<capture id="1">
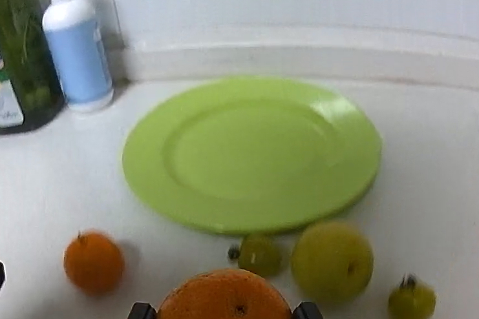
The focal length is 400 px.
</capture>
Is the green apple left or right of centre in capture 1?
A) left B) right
B) right

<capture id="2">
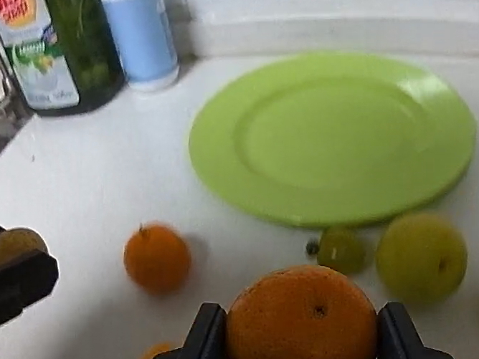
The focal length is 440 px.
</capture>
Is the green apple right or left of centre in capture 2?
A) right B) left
A) right

